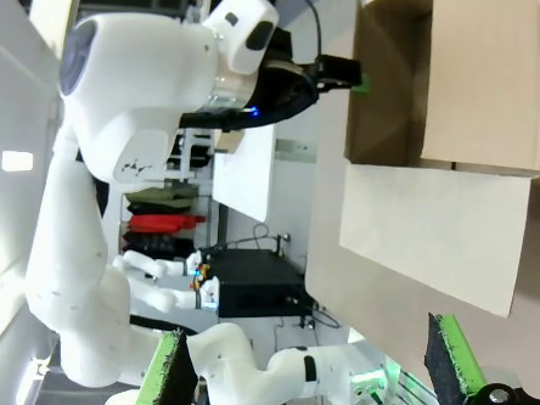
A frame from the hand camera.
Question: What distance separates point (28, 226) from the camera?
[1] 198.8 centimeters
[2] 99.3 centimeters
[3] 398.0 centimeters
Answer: [3] 398.0 centimeters

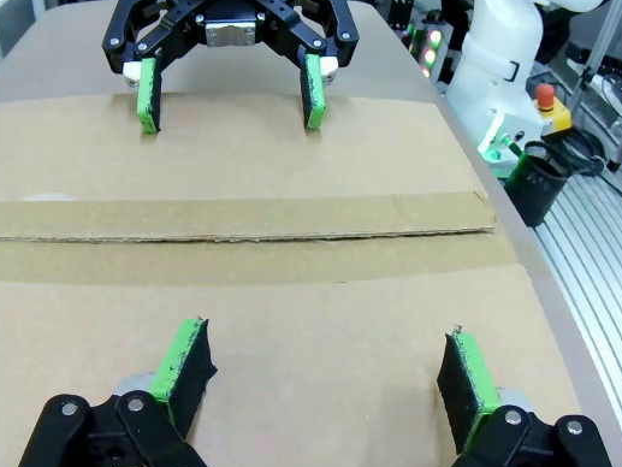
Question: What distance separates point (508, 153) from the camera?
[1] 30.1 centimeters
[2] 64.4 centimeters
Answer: [2] 64.4 centimeters

